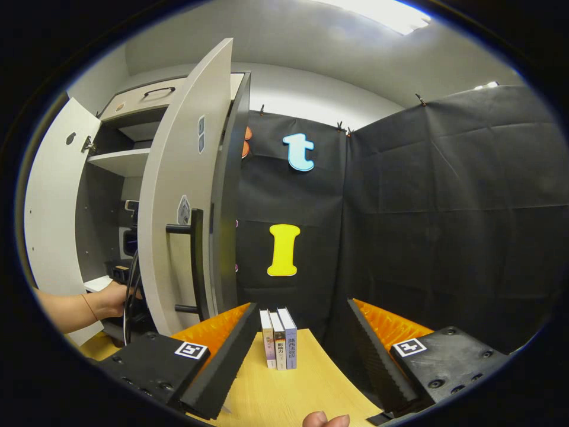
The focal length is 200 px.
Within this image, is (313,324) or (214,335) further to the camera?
(313,324)

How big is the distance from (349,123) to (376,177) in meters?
0.68

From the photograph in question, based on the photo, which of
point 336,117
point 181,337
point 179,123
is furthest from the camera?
point 336,117

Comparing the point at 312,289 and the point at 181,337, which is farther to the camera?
the point at 312,289

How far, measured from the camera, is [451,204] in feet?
1.71

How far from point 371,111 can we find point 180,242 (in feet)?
7.63

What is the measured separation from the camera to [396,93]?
6.281 ft

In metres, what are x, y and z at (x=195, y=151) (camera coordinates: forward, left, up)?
(0.232, 0.125, 0.097)

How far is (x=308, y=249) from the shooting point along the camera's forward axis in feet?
3.54

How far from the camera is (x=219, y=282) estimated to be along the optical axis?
36.3 centimetres

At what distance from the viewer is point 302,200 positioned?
1.10 metres

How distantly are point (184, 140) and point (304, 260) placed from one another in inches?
39.40

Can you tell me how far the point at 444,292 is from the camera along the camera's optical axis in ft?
1.54

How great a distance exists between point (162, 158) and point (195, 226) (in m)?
0.08

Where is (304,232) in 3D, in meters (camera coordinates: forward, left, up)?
(1.084, -0.117, -0.122)

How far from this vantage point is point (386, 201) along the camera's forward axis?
2.769 feet

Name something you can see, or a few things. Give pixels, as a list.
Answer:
- table [297, 391]

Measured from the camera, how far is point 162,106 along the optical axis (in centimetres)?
37.3
